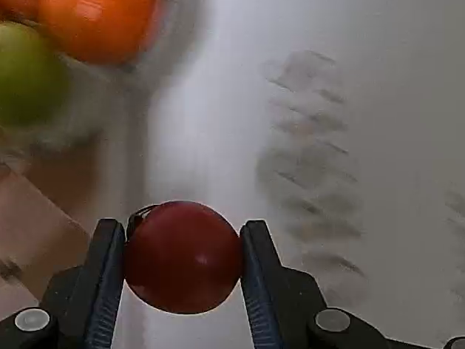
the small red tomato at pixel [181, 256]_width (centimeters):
3.0
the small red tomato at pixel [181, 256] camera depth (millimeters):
109
